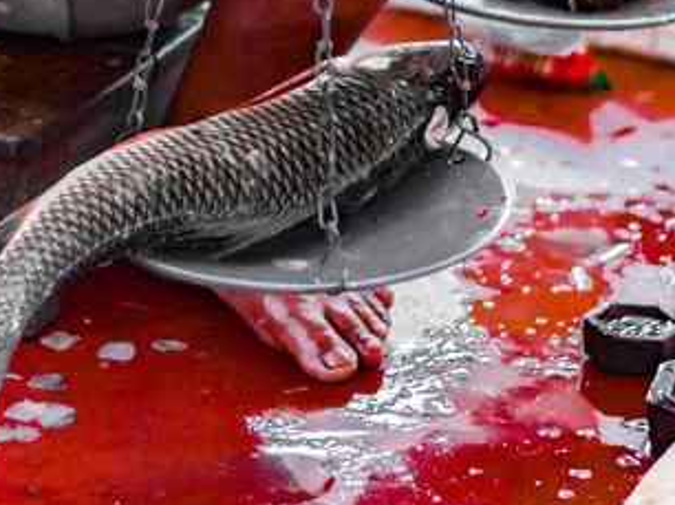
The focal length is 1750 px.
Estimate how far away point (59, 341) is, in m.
2.914
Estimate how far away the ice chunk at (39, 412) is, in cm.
270.1
